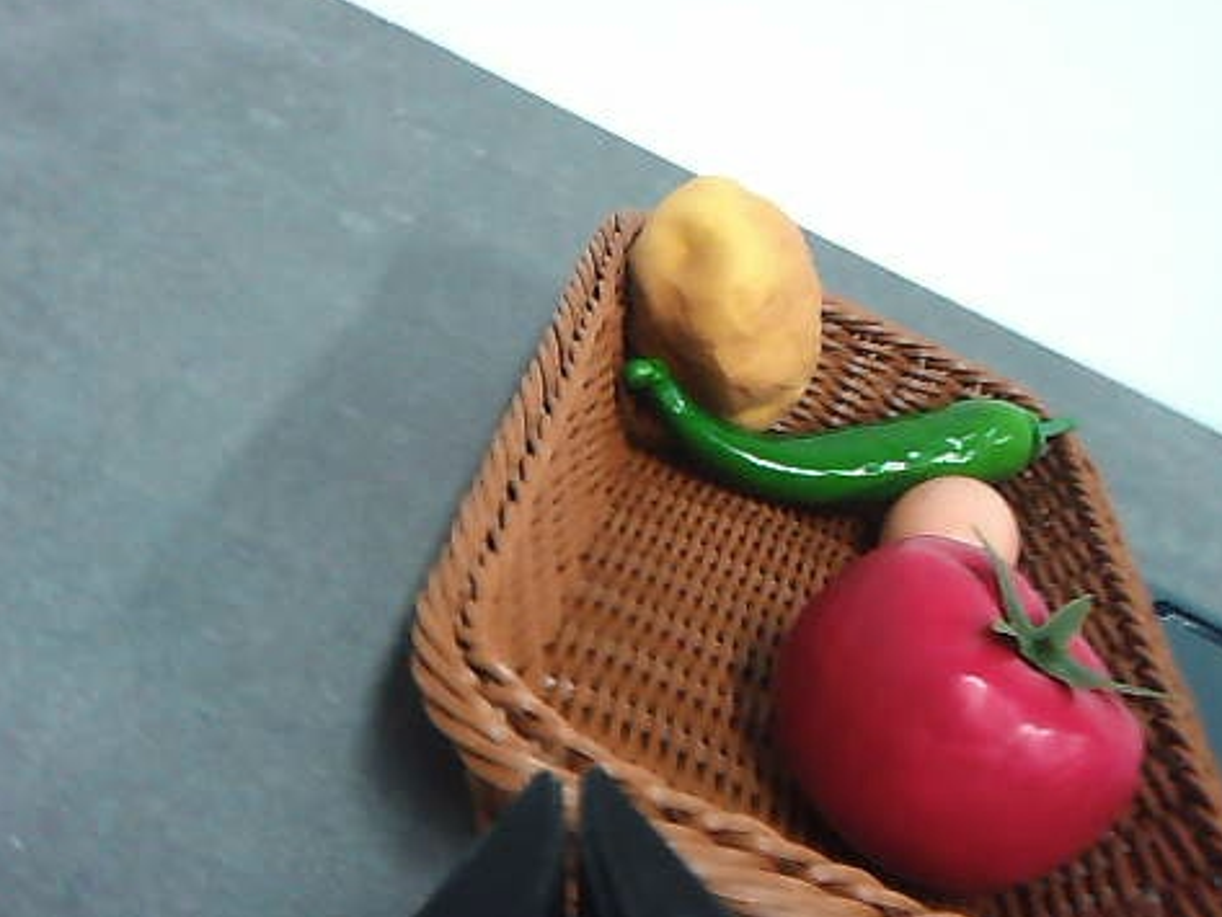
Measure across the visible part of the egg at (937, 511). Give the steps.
True size ≈ 4.0 cm
Endpoints: (895, 503), (1017, 526)
Size in pixels = √((1017 - 895)² + (526 - 503)²) = 124 px
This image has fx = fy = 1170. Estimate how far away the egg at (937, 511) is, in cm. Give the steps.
Depth = focal length · true size / size in pixels = 1170 · 4.0 / 124 = 37.7 cm
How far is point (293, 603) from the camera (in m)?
0.291
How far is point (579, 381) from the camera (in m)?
0.315
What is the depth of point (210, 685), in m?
0.260
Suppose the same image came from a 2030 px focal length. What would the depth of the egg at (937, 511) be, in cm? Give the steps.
Depth = focal length · true size / size in pixels = 2030 · 4.0 / 124 = 65.5 cm
